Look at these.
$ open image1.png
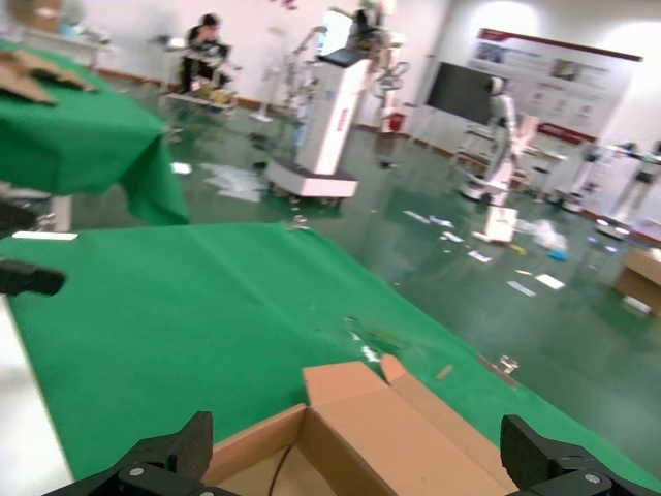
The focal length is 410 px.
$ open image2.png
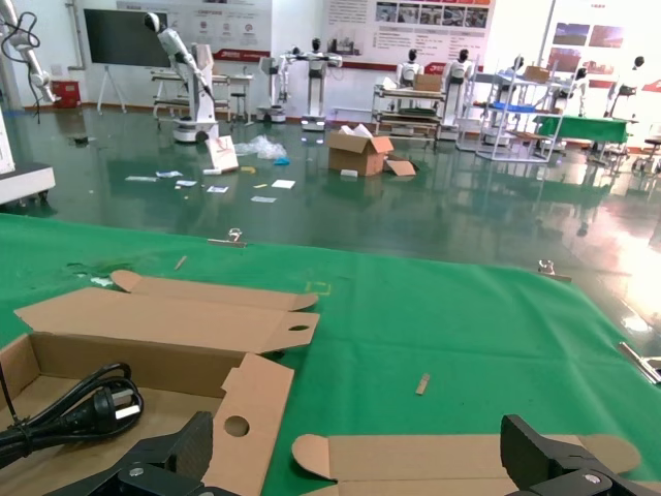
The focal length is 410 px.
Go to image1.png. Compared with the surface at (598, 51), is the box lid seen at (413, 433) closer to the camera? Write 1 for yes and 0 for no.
1
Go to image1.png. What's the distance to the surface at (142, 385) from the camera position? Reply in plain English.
I'd estimate 16.8 inches.
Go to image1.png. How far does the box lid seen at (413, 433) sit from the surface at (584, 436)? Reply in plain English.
I get 12.0 inches.
